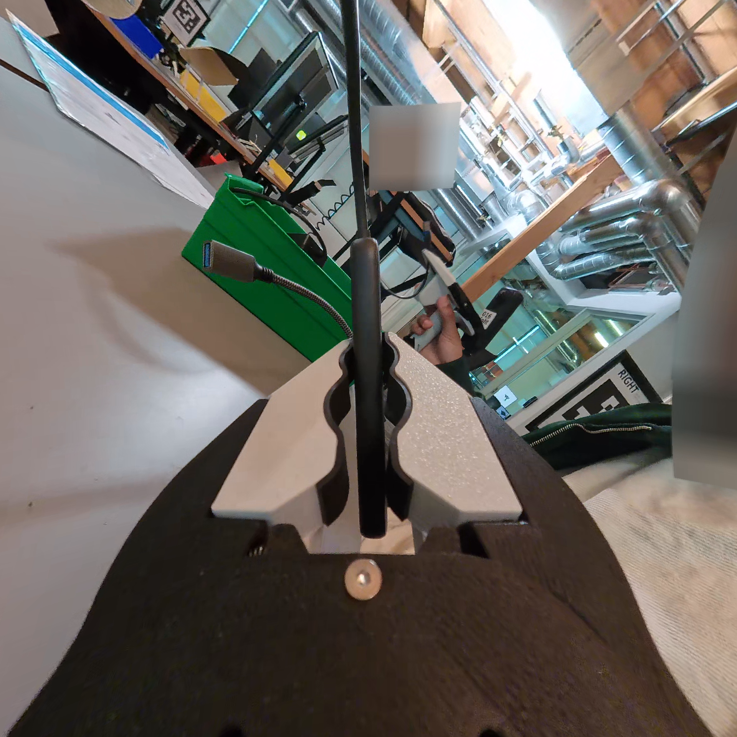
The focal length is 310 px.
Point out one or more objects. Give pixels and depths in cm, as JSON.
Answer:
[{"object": "flat black hub", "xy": [369, 418], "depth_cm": 11.7}, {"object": "green bin", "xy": [270, 302], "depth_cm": 38.0}, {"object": "grey table", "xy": [99, 359], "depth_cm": 17.8}]

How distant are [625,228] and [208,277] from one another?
309.8 centimetres

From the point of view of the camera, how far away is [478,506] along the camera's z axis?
0.065m

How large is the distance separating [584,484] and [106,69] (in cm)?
289.7

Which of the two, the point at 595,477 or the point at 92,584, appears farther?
the point at 595,477

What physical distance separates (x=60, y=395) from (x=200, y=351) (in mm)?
112

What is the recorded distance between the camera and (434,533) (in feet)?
0.196

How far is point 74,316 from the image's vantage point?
185 millimetres

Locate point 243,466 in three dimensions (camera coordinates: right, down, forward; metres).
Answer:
(-0.030, 0.023, 0.073)

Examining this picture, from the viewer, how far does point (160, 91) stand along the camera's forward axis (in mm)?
1848

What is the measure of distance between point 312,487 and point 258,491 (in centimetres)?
1.2

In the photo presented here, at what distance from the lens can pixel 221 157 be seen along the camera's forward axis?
11.062ft

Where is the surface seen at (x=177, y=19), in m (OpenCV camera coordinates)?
(-1.532, -2.807, 2.486)

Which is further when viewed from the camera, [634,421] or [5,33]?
[5,33]

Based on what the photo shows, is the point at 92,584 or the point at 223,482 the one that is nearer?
the point at 223,482

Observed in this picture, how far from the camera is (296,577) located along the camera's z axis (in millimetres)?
50

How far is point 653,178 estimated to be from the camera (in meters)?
2.154

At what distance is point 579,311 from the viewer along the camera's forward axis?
3913 mm
